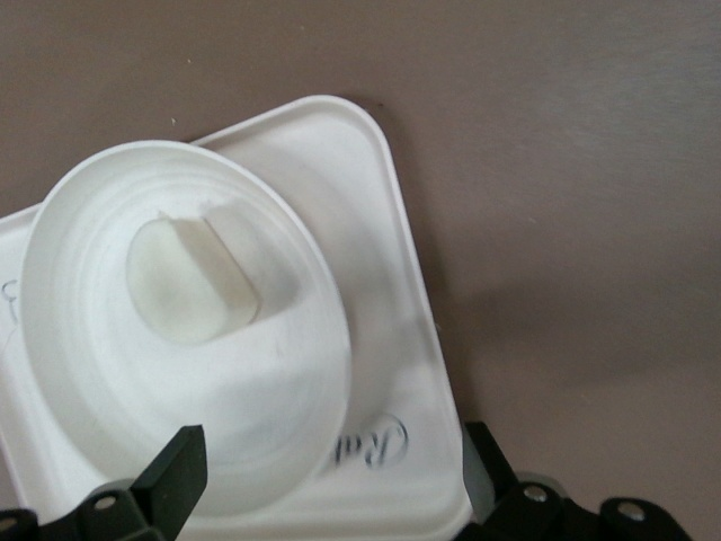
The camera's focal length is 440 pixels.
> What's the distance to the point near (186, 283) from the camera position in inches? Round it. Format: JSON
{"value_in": 9}
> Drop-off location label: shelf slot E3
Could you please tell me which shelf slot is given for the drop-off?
The drop-off shelf slot is E3.
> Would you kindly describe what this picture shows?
A pale, rounded object with a flat cut-looking side rests in a white round dish on a white tray with dark lettering, on a brown surface, with black gripper parts at the bottom edge.
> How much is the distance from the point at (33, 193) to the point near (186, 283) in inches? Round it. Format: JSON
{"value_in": 5}
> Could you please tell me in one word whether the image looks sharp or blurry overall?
Blurry
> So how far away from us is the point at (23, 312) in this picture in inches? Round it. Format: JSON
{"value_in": 10}
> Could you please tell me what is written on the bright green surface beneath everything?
The surface beneath everything is actually brown, not bright green, and no writing is visible on it.
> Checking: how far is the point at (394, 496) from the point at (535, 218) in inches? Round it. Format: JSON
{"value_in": 6}
